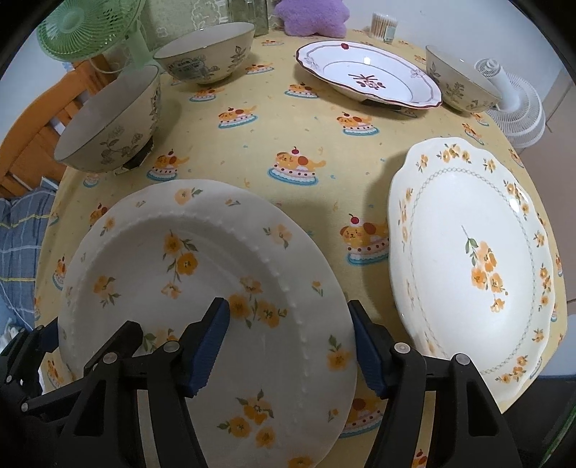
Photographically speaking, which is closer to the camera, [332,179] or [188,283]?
[188,283]

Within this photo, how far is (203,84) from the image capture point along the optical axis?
0.216m

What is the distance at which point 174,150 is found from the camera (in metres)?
0.175

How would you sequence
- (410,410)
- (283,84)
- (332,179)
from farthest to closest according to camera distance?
(283,84) > (332,179) > (410,410)

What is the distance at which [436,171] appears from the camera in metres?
0.138

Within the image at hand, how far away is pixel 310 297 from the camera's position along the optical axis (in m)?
0.102

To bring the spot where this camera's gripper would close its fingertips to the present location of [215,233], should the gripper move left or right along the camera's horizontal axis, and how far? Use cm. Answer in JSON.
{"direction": "left", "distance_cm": 4.0}

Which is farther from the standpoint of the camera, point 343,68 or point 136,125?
point 343,68

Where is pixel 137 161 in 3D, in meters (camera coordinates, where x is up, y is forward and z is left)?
(0.083, 0.168, 0.145)

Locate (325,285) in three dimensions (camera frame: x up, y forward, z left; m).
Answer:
(-0.018, 0.103, -0.019)

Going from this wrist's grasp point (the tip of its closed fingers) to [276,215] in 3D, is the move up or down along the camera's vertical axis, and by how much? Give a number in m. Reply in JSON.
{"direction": "up", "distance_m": 0.053}

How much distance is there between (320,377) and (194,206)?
0.112m

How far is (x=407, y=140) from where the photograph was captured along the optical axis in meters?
0.174

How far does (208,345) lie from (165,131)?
215 mm

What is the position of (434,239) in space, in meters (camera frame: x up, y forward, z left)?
(0.005, 0.130, -0.103)

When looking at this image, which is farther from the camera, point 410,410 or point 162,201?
point 162,201

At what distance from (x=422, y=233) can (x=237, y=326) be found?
0.132 m

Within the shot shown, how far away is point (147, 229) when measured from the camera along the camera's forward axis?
0.396 feet

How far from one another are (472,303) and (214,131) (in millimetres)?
261

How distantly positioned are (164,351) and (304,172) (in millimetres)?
146

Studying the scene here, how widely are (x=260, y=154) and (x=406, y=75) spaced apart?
242 mm

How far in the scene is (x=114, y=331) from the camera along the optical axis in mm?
117

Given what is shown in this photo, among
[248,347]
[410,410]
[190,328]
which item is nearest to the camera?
[410,410]

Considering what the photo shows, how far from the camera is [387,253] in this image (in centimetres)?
13.9

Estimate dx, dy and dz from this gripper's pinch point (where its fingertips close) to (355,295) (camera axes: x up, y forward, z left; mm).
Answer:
(7, 2, -42)

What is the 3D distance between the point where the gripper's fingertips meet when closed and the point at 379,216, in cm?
8.9

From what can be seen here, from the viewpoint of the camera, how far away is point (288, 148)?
0.169 metres
